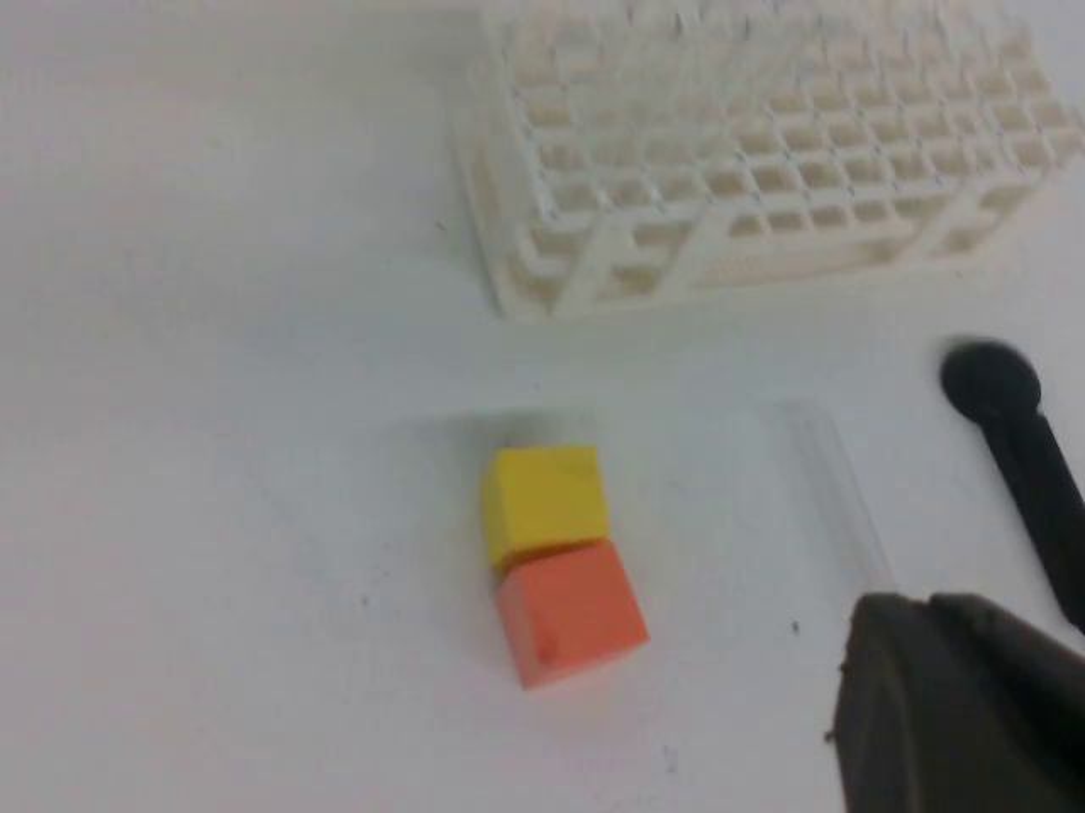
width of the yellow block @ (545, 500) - 44 mm
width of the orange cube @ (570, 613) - 46 mm
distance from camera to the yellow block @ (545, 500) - 348 mm
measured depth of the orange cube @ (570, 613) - 331 mm
